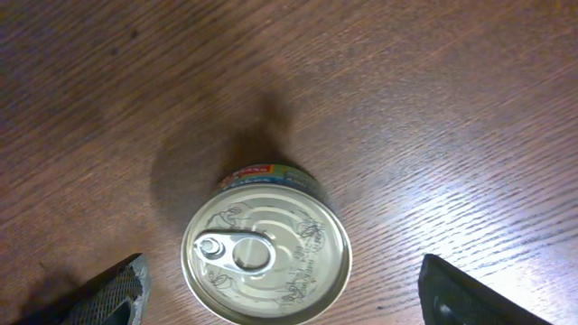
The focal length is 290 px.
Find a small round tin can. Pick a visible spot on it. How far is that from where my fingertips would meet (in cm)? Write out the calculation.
Where the fingertips would meet: at (285, 269), depth: about 9.5 cm
Small round tin can: at (265, 249), depth: about 13.3 cm
Ahead = object depth - fingertip depth = 13.3 - 9.5 = 3.8 cm
Right of the fingertips: about -0.9 cm
Down from the fingertips: about 0.5 cm
Distance = sqrt(ahead^2 + right^2 + down^2) = sqrt(3.8^2 + (-0.9)^2 + 0.5^2) = 3.9 cm
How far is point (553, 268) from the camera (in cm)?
17.3
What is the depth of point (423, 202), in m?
0.160
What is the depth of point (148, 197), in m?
0.159
